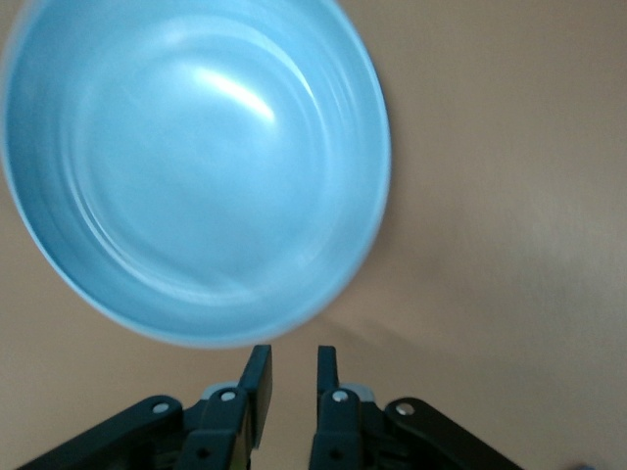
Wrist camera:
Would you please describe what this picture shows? A shiny, round, light blue dish sits on a plain tan surface, with the two black fingers of a gripper reaching in from the bottom edge.
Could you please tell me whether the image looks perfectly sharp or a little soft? The image looks a little soft rather than perfectly sharp.
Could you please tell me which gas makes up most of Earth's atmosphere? Nitrogen makes up most of Earth's atmosphere.
Estimate the real-world distance between the blue plate @ 196,165 and the point at 496,178. Measure in mm. Number only. 160
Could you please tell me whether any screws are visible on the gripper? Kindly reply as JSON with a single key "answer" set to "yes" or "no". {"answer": "yes"}
How far does the point at 379,313 sit from the point at 332,84, in mm? Number only. 128
